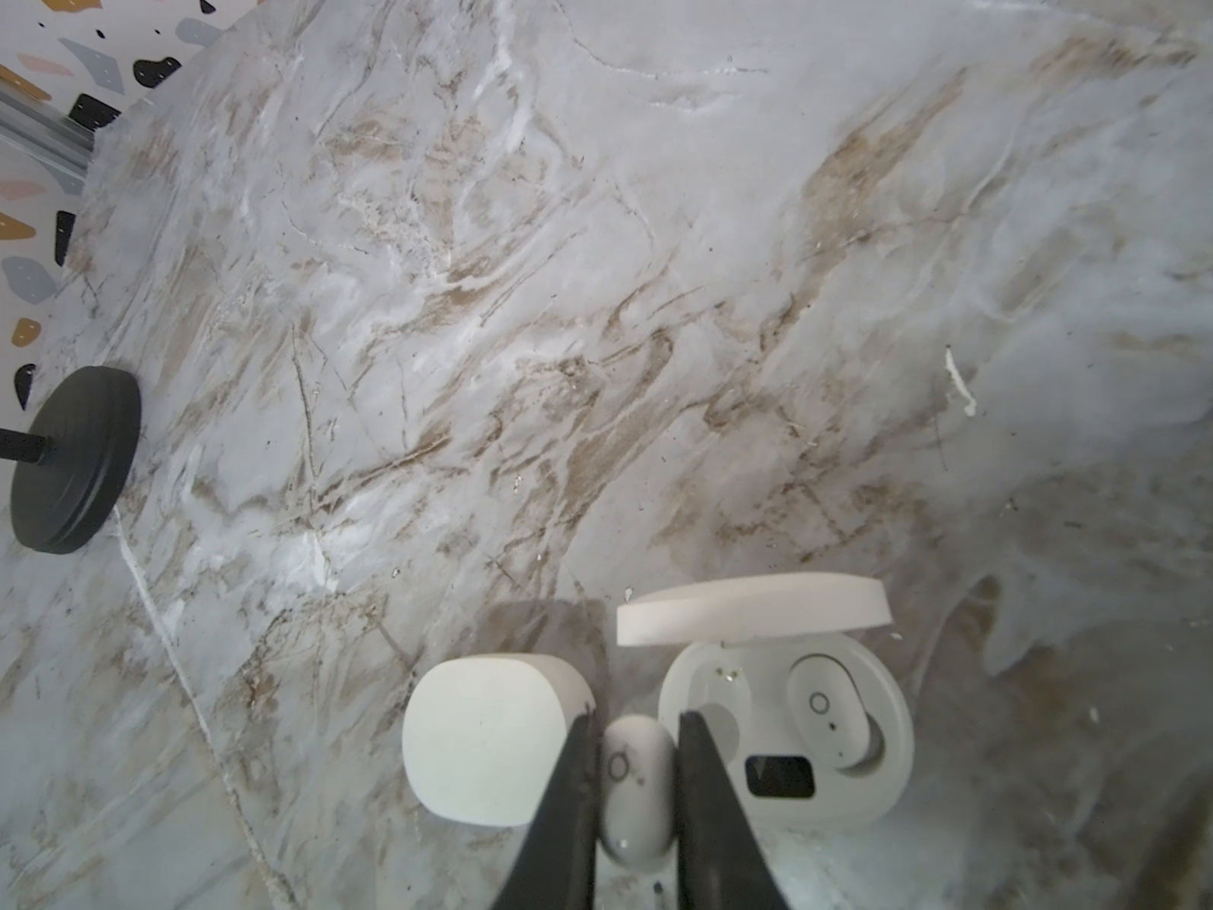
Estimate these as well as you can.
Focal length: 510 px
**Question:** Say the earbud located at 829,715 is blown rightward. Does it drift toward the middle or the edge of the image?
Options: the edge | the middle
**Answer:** the edge

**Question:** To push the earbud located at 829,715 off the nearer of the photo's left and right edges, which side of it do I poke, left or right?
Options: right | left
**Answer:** left

